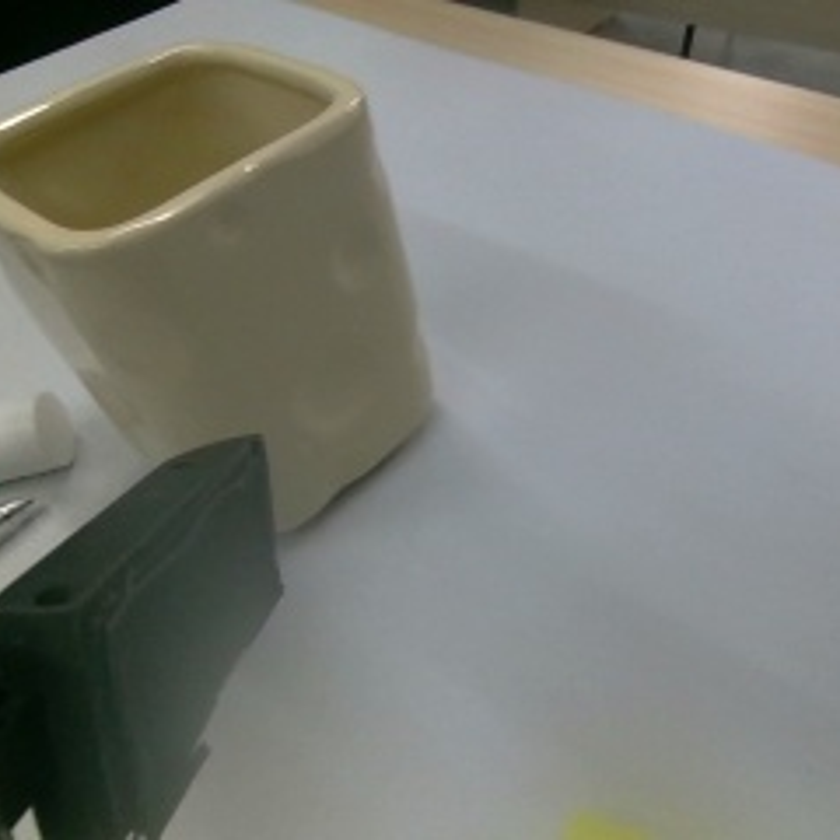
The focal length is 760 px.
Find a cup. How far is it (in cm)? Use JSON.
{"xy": [211, 302], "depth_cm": 16.0}
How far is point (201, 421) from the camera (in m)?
0.18
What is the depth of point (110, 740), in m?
0.06
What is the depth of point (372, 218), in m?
0.18
